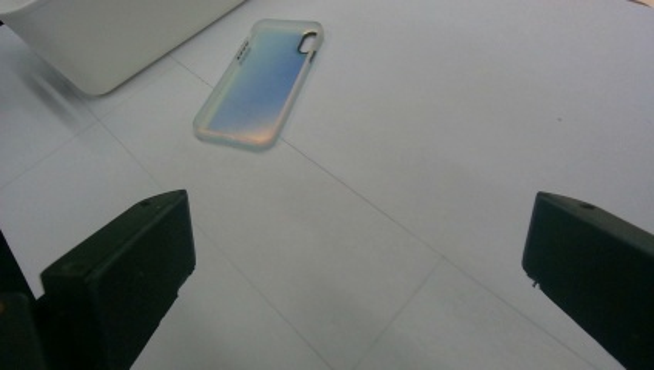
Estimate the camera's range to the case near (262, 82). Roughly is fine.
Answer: 30cm.
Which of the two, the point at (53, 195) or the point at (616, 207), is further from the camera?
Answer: The point at (53, 195).
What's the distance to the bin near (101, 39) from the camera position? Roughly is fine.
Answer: 29cm.
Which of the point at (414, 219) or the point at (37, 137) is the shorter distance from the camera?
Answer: The point at (414, 219).
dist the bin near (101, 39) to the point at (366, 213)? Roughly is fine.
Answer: 27cm.
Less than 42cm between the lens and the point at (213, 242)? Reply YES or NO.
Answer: YES.
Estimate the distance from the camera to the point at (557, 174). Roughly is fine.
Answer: 23cm.
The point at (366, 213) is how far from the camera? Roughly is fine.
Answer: 23cm.
